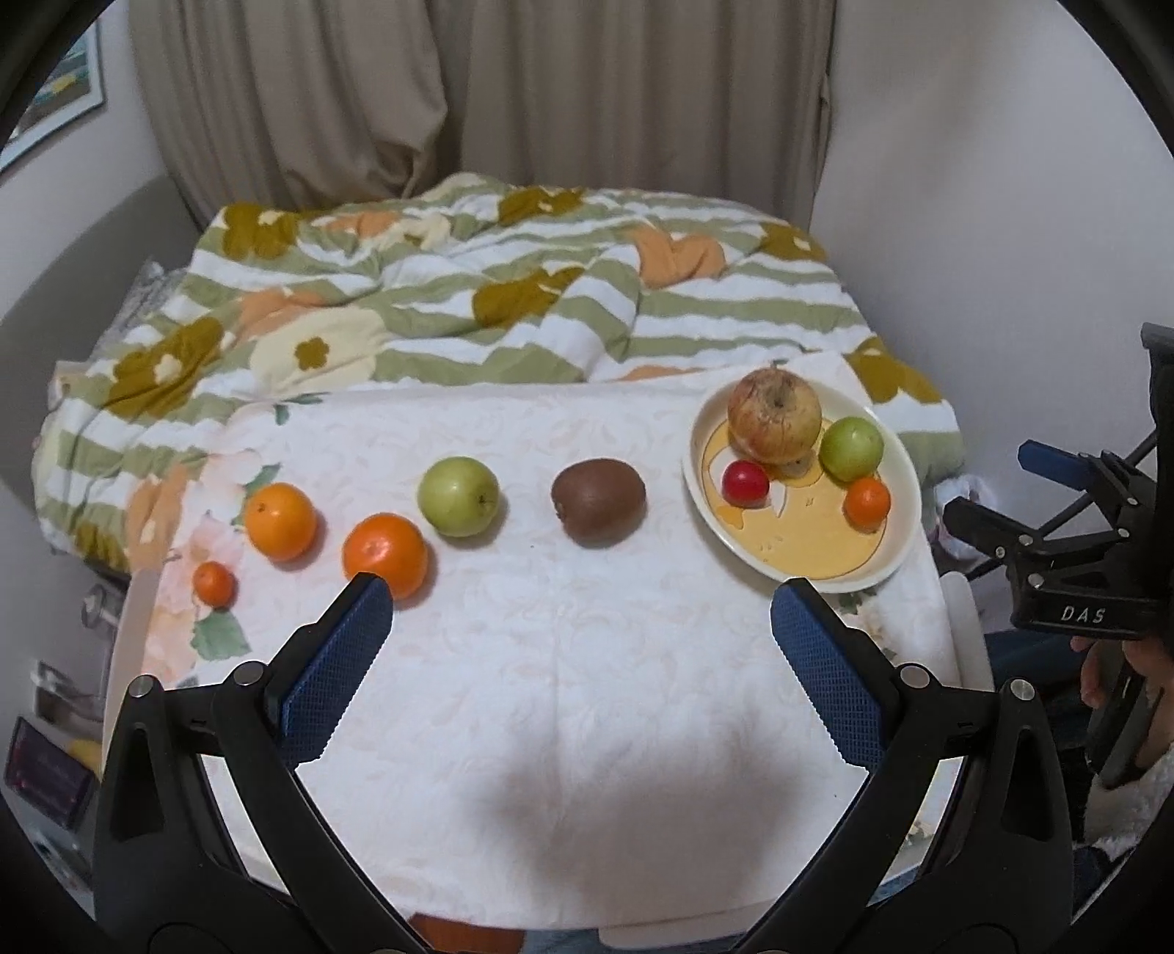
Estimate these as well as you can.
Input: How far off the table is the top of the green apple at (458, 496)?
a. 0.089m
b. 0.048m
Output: b.
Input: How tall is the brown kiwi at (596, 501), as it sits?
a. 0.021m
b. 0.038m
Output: b.
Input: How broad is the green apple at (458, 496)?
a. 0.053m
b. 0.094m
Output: a.
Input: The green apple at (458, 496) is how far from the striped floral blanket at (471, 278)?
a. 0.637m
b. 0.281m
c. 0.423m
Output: a.
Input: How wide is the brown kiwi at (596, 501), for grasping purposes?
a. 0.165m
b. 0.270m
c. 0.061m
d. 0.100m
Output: c.
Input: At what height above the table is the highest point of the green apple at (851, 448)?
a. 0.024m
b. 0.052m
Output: b.
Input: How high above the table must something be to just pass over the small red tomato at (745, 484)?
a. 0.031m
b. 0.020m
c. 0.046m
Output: a.
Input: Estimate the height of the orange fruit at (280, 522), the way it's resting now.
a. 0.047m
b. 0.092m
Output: a.
